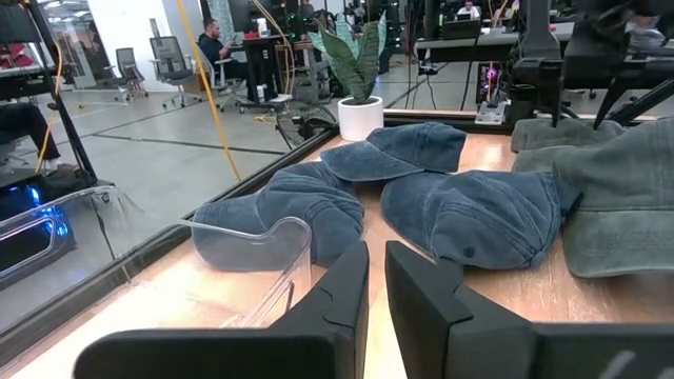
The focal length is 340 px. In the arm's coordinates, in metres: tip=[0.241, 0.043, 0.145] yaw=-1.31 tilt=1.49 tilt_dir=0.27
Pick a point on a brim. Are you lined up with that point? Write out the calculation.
Brim: pixel (618, 241)
Going straight down, the gripper lands: below the image
Gap right in the image ≈ 0.224 m
Gap up in the image ≈ 0.158 m
Image right, in the arm's axes = (cos(yaw), sin(yaw)) = (cos(-1.31), sin(-1.31)) = (0.258, -0.966)
Image up, in the arm's axes = (-sin(yaw), cos(yaw)) = (0.966, 0.258)
Move = gap right × image right + gap up × image up = 0.224 × (0.258, -0.966) + 0.158 × (0.966, 0.258) = (0.210, -0.176) m
New position = tip + move = (0.241, 0.043) + (0.210, -0.176) = (0.451, -0.133) m
Length of the move = √(0.210² + (-0.176)²) = 0.274 m
Lined up (within 0.02 m)? 0.274 ≥ 0.02, so no
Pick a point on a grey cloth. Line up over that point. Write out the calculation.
Grey cloth: pixel (480, 217)
Going straight down, the gripper lands: below the image
Gap right in the image ≈ 0.110 m
Gap up in the image ≈ 0.178 m
Image right, in the arm's axes = (cos(yaw), sin(yaw)) = (cos(-1.31), sin(-1.31)) = (0.258, -0.966)
Image up, in the arm's axes = (-sin(yaw), cos(yaw)) = (0.966, 0.258)
Move = gap right × image right + gap up × image up = 0.110 × (0.258, -0.966) + 0.178 × (0.966, 0.258) = (0.200, -0.060) m
New position = tip + move = (0.241, 0.043) + (0.200, -0.060) = (0.441, -0.017) m
Length of the move = √(0.200² + (-0.060)²) = 0.209 m
Already lined up (within 0.02 m)? 0.209 ≥ 0.02, so no
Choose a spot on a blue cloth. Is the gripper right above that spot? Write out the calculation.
Blue cloth: pixel (403, 151)
Going straight down, the gripper lands: below the image
Gap right in the image ≈ 0.067 m
Gap up in the image ≈ 0.345 m
Image right, in the arm's axes = (cos(yaw), sin(yaw)) = (cos(-1.31), sin(-1.31)) = (0.258, -0.966)
Image up, in the arm's axes = (-sin(yaw), cos(yaw)) = (0.966, 0.258)
Move = gap right × image right + gap up × image up = 0.067 × (0.258, -0.966) + 0.345 × (0.966, 0.258) = (0.351, 0.024) m
New position = tip + move = (0.241, 0.043) + (0.351, 0.024) = (0.592, 0.067) m
Length of the move = √(0.351² + 0.024²) = 0.352 m
Lined up (within 0.02 m)? 0.352 ≥ 0.02, so no
